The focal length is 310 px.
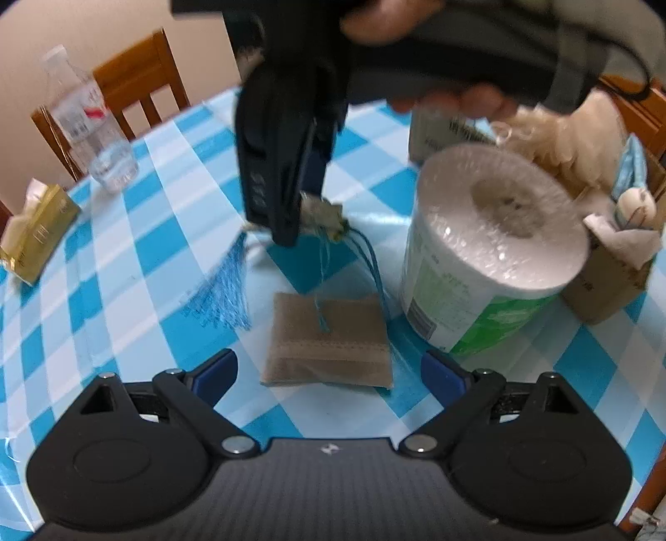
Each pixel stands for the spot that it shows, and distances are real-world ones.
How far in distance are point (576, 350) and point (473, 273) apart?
6.29 inches

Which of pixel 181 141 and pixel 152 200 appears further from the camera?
pixel 181 141

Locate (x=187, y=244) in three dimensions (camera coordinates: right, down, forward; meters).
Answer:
(-0.136, -0.034, 0.274)

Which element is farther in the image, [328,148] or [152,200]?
[152,200]

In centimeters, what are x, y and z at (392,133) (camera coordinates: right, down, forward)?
(7.3, -17.0, 32.9)

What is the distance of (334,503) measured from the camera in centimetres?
4.3

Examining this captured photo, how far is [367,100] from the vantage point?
12.6 cm

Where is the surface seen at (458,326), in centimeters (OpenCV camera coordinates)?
(7.2, 2.6, 16.2)

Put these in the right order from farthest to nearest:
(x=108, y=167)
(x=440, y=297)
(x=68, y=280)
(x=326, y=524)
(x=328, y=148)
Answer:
(x=108, y=167) > (x=68, y=280) > (x=328, y=148) > (x=440, y=297) > (x=326, y=524)

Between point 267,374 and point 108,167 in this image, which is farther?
point 108,167

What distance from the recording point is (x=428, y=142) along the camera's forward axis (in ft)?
0.849

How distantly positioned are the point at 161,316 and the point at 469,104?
26.5cm

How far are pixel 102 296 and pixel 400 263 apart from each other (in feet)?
0.949

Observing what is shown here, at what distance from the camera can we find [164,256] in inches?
10.60

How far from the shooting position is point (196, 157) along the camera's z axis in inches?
13.60

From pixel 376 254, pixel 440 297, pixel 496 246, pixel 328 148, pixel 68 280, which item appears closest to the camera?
pixel 496 246

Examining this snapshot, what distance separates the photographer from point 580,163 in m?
0.204

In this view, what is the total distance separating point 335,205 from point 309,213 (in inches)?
0.78

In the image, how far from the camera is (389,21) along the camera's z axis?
0.259 feet

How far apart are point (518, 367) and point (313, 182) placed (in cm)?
19.9

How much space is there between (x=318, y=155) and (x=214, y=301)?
0.139m

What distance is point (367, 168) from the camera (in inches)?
11.82

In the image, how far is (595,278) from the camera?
0.163 m
